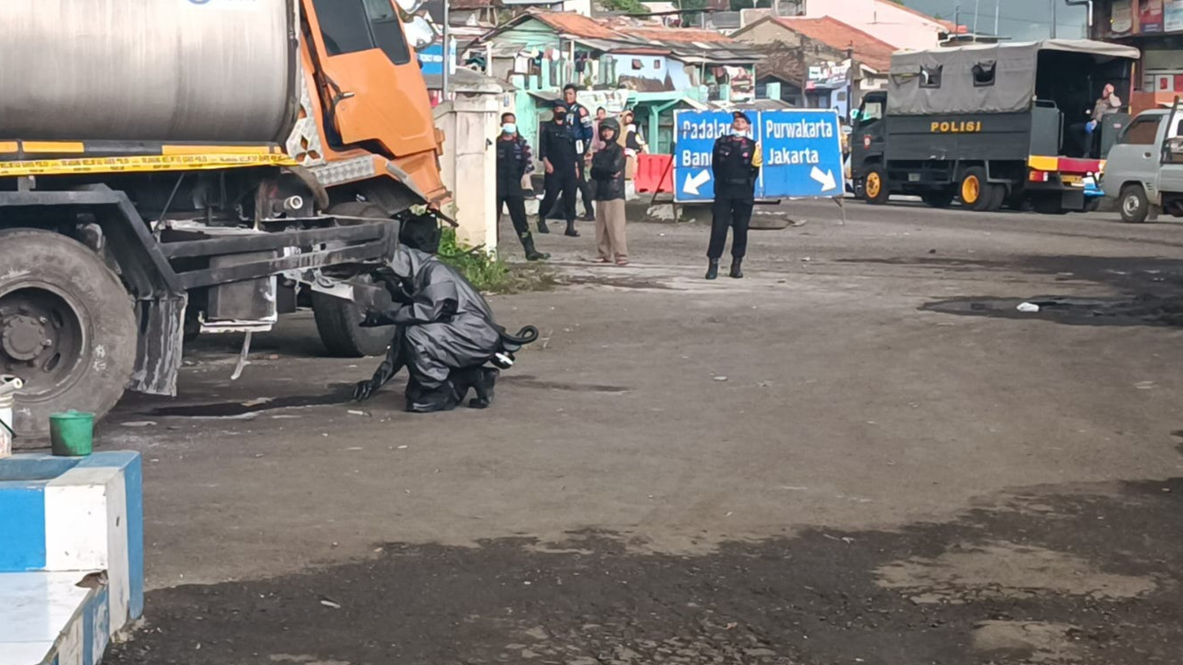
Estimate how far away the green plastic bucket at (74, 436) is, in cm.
546.5
